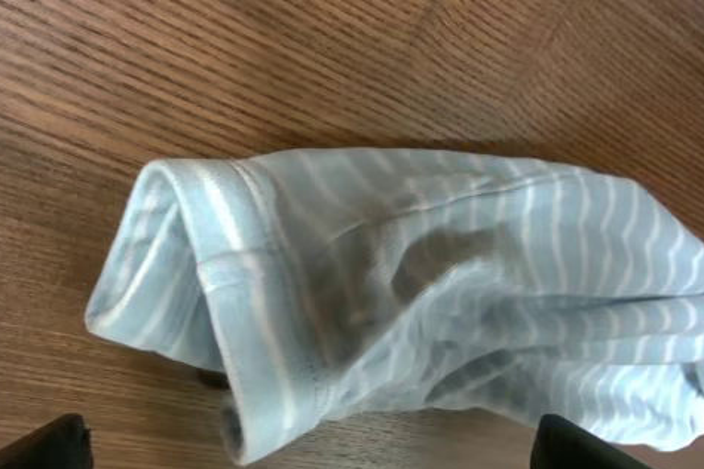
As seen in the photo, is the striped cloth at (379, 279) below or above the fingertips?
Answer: above
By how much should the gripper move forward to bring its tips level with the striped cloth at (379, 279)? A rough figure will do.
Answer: approximately 5 cm
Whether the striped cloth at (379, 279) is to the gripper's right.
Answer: yep
